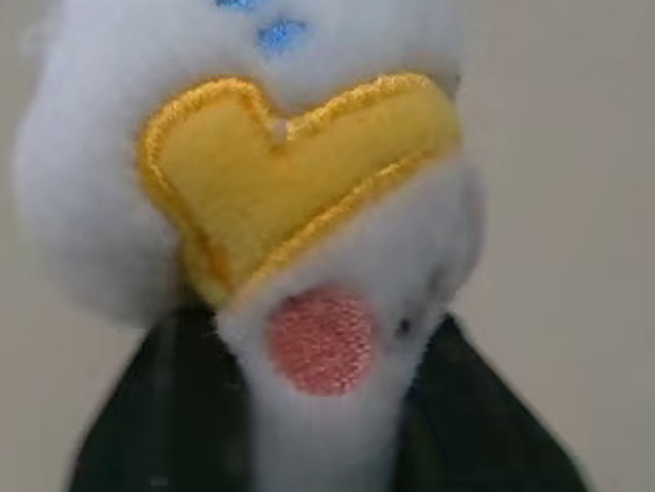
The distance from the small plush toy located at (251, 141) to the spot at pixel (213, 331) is 18 mm.
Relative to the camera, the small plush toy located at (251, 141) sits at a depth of 69 mm.
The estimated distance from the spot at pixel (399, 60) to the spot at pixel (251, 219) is 21 mm.
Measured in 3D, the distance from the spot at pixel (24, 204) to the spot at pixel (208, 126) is 19 mm.
